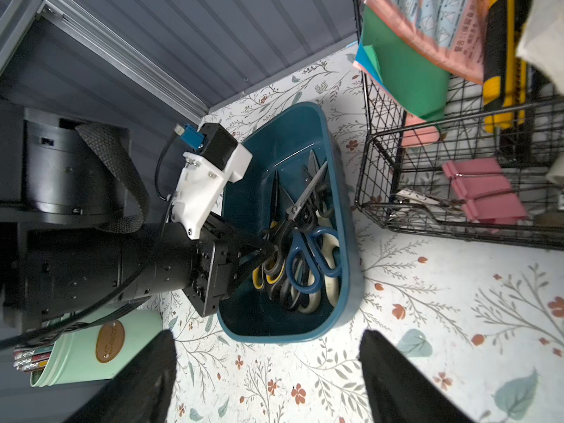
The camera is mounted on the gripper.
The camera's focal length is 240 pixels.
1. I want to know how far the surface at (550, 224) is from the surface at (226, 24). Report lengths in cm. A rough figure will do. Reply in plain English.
The actual distance between the surface at (550, 224) and the surface at (226, 24) is close to 50 centimetres.
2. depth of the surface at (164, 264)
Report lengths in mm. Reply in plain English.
The surface at (164, 264) has a depth from the camera of 178 millimetres.
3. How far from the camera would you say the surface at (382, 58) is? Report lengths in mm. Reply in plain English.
The depth of the surface at (382, 58) is 187 millimetres.
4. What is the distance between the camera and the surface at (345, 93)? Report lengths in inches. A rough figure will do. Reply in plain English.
From where the picture was taken, the surface at (345, 93) is about 13 inches away.
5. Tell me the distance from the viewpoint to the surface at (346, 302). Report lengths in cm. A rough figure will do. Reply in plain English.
The distance from the camera to the surface at (346, 302) is 18 centimetres.
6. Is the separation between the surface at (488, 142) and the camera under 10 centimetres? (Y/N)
N
